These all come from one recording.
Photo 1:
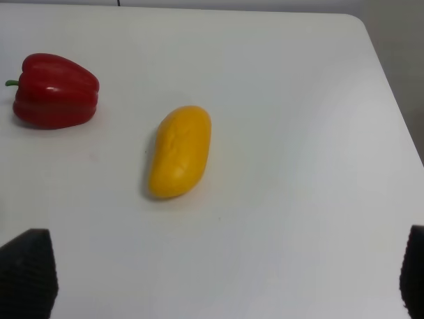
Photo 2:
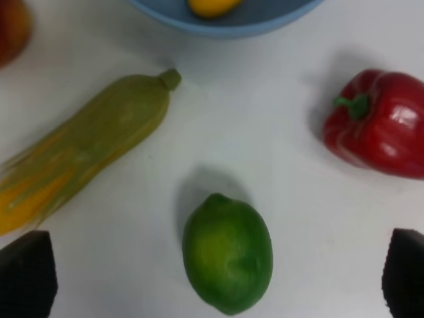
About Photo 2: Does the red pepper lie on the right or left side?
right
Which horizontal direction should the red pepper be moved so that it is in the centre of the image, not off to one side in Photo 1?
right
